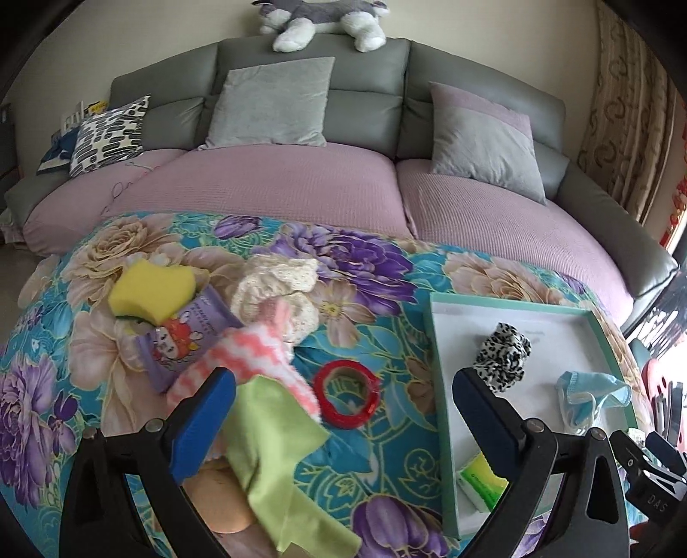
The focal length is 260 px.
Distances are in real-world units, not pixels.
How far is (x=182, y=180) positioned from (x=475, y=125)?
808 millimetres

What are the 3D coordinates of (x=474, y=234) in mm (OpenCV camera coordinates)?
(249, -116, 445)

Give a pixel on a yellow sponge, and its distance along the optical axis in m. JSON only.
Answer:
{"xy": [153, 292], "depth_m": 0.218}

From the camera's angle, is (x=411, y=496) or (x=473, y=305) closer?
(x=411, y=496)

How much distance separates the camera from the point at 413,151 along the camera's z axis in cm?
79.7

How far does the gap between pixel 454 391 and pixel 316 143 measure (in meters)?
0.76

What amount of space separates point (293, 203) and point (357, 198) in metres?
0.12

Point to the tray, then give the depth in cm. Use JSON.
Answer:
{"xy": [437, 386], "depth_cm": 20.3}

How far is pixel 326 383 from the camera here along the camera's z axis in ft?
0.68

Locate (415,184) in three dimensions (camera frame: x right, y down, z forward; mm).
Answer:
(189, -286, 619)

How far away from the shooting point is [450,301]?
265 mm

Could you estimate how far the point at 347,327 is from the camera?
25.7cm

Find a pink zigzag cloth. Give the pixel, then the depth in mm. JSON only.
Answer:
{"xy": [249, 356], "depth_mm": 147}

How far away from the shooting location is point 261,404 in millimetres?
138

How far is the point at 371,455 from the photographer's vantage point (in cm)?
17.4

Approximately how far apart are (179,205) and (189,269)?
0.854 feet

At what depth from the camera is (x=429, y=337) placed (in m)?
0.24

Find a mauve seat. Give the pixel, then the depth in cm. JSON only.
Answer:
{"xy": [279, 189], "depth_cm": 46.0}

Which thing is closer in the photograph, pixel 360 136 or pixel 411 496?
pixel 411 496

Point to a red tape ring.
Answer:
(345, 399)

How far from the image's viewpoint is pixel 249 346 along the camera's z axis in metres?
0.15

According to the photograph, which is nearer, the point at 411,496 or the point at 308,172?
the point at 411,496

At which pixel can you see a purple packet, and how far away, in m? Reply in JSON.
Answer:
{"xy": [180, 338], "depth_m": 0.198}
